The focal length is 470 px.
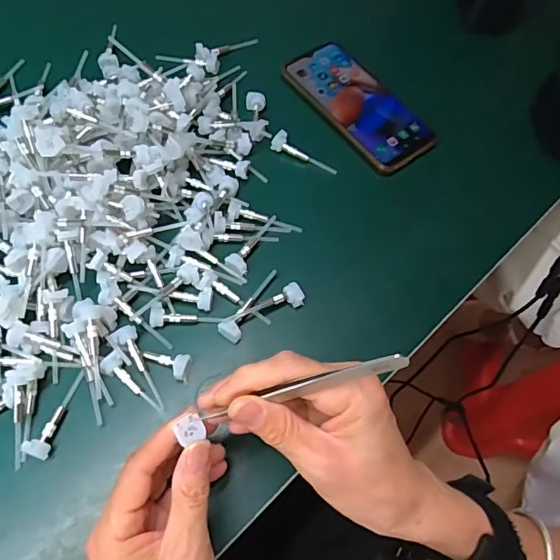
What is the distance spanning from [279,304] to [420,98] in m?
0.475

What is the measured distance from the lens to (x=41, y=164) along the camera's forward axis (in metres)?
0.377

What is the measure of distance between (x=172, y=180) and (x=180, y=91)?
0.270ft

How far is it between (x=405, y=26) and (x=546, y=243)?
36.0 centimetres

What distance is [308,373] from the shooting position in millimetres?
239

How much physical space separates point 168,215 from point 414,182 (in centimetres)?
22.6

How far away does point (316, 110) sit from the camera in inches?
18.25

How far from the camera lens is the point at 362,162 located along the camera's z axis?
1.472ft

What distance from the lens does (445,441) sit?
1.048 m

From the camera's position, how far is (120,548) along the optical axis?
0.812 feet

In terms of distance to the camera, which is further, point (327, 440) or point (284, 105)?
point (284, 105)

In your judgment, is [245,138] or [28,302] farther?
[245,138]

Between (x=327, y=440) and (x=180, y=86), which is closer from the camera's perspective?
(x=327, y=440)

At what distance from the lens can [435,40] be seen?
0.641 m

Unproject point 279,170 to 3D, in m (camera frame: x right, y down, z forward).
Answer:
(0.000, -0.102, 0.440)

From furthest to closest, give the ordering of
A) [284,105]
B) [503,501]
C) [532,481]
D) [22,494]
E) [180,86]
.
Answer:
1. [503,501]
2. [532,481]
3. [284,105]
4. [180,86]
5. [22,494]

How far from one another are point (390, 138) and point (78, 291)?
0.311 metres

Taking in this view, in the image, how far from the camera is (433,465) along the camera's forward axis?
3.498ft

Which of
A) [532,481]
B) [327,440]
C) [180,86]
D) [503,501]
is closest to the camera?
[327,440]

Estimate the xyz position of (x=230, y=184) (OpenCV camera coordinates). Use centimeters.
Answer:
(-4.3, -8.4, 41.6)

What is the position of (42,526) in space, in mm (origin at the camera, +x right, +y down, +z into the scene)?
(-156, 162, 312)

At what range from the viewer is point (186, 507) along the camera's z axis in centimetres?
25.9

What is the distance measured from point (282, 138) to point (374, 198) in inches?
4.04
